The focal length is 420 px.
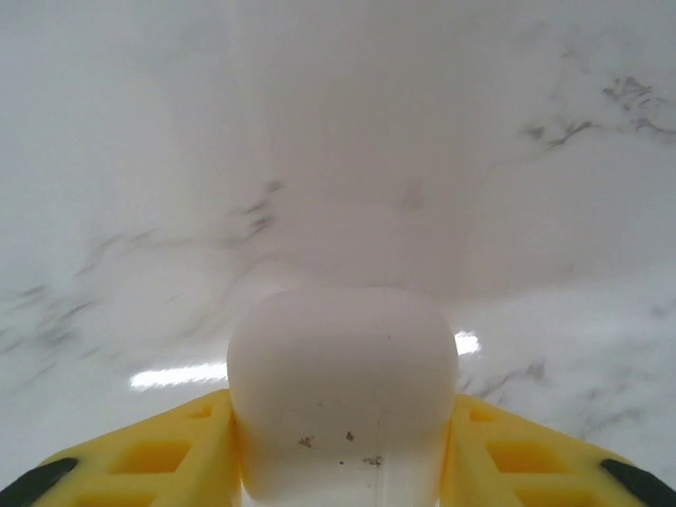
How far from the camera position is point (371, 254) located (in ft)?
0.37

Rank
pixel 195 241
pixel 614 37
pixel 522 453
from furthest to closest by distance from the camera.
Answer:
pixel 195 241
pixel 614 37
pixel 522 453

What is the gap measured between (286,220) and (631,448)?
0.418ft

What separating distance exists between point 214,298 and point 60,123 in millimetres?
61

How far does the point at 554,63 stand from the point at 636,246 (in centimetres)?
5.2

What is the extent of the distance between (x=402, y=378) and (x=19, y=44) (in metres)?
0.12

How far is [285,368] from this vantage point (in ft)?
0.24

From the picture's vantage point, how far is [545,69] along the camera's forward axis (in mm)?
96

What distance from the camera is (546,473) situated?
0.06 metres

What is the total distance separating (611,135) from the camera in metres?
0.10

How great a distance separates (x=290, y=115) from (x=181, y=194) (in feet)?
0.12

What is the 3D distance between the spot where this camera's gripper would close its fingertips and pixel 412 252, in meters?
0.05

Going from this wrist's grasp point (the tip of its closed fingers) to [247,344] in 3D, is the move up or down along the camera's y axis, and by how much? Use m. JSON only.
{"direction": "up", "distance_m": 0.019}

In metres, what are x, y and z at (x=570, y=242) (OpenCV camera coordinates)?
(0.061, -0.004, 0.109)

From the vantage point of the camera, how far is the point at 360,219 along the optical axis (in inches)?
4.37

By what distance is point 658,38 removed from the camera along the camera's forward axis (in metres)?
0.09

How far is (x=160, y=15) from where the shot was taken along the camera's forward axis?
0.321 feet

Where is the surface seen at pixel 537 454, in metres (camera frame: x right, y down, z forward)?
(0.032, 0.032, 0.067)

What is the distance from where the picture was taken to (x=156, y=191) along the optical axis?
0.11m

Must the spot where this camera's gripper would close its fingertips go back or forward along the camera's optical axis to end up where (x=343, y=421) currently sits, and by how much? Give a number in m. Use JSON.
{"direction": "back", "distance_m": 0.019}

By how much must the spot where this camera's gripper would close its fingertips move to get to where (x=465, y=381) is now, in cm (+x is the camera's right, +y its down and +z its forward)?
(3.8, 0.2, 3.2)

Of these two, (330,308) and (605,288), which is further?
(605,288)

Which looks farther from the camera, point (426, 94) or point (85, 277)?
point (85, 277)

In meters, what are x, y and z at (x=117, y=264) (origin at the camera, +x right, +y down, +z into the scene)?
(-0.064, 0.002, 0.120)

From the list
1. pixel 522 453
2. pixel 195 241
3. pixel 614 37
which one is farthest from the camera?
pixel 195 241

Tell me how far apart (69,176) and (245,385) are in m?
0.08
